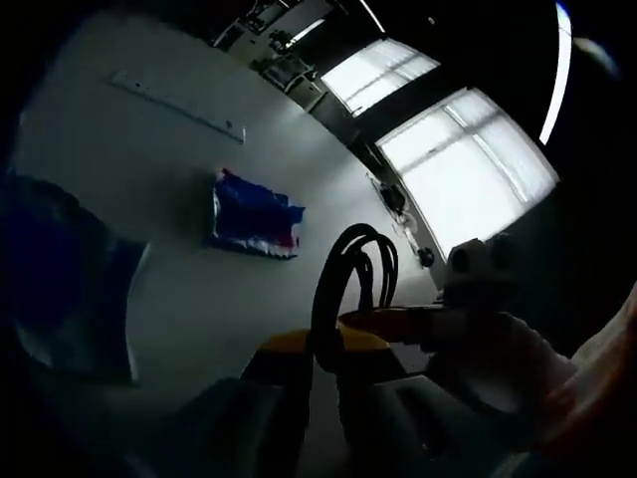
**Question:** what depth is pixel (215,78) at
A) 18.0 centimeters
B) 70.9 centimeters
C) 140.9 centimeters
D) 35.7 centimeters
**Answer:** D

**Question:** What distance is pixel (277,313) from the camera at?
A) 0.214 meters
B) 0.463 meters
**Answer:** A

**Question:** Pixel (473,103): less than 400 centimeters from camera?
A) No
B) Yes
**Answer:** B

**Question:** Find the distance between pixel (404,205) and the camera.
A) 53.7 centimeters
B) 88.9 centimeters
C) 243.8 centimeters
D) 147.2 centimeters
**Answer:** D

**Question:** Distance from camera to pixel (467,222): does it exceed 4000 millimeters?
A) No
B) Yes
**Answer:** A

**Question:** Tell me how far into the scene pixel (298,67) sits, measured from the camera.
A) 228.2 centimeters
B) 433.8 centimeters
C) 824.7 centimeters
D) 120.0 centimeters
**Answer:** A

